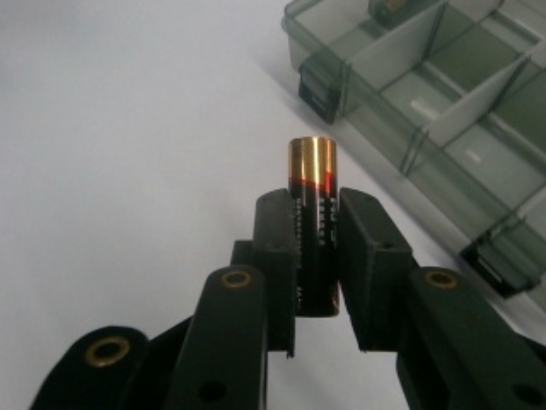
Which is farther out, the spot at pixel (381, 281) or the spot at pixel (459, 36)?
the spot at pixel (459, 36)
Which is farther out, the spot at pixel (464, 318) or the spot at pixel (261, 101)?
the spot at pixel (261, 101)
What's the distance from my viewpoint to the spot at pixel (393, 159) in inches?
7.4 inches
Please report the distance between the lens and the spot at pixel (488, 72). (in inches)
7.3 inches
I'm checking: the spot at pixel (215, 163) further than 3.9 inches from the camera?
yes
